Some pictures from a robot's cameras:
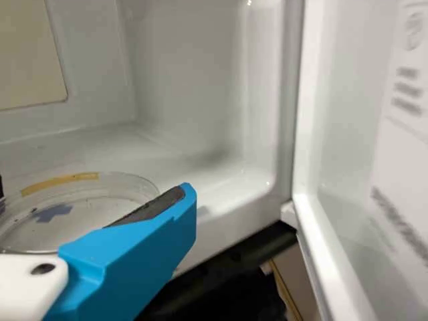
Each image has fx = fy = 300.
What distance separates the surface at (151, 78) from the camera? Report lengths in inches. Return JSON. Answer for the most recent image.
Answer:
{"result_in": 13.8}
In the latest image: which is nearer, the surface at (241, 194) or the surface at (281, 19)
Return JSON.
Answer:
{"result": "surface at (281, 19)"}
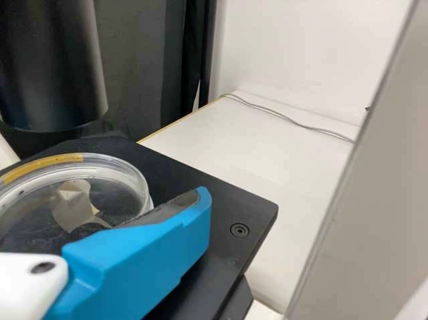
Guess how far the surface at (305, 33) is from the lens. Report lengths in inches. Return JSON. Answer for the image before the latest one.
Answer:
{"result_in": 6.7}
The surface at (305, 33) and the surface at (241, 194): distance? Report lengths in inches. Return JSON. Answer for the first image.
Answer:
{"result_in": 4.4}
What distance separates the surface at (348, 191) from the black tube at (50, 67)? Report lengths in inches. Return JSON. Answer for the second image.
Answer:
{"result_in": 4.2}
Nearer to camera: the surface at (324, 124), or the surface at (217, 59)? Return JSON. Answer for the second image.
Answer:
{"result": "surface at (324, 124)"}
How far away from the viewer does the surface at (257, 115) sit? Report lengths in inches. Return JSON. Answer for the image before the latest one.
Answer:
{"result_in": 8.5}
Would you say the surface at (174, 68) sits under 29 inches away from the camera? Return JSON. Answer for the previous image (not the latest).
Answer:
{"result": true}
